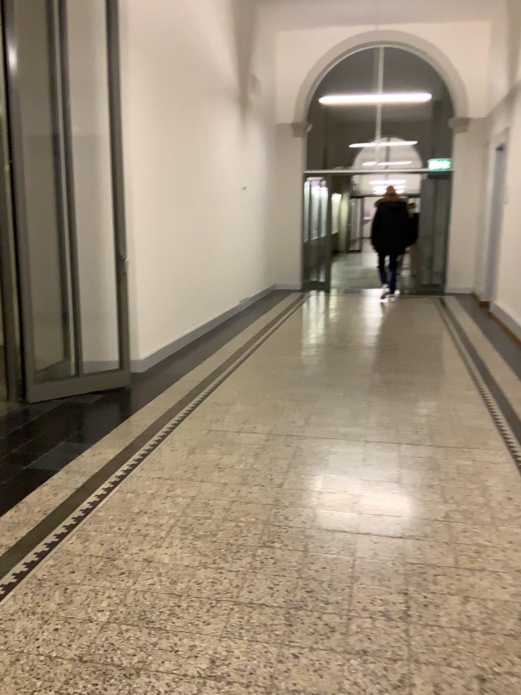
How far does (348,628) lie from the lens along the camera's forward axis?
2232 millimetres

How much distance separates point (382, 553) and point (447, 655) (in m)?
0.64

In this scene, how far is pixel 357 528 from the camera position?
292 cm

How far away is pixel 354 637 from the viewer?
7.17 ft

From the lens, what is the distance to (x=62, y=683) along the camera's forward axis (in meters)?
1.97

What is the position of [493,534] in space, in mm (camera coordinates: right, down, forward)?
(1006, 806, 2871)

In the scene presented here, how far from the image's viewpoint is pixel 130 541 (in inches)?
111

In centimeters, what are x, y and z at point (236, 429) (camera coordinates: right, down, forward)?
(-16, 52, 426)

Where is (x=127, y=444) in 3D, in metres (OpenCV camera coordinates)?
(-0.79, 0.58, 3.94)

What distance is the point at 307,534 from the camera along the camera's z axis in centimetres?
287

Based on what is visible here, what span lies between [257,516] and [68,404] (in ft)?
7.29

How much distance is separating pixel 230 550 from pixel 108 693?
89 cm

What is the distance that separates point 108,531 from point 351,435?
1.76m

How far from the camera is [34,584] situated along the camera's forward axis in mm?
2478

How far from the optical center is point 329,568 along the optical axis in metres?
2.60

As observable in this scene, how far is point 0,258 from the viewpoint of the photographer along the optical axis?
460cm
